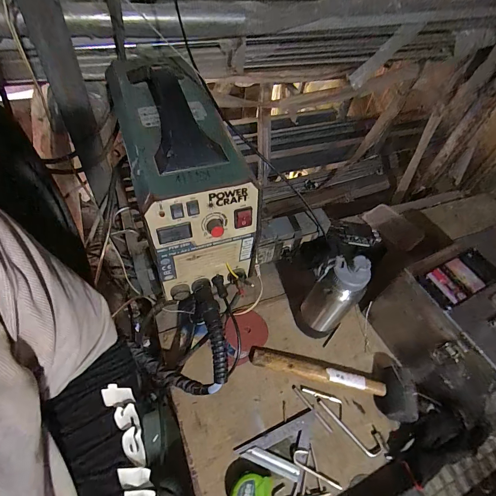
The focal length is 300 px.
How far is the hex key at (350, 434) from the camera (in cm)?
59.8
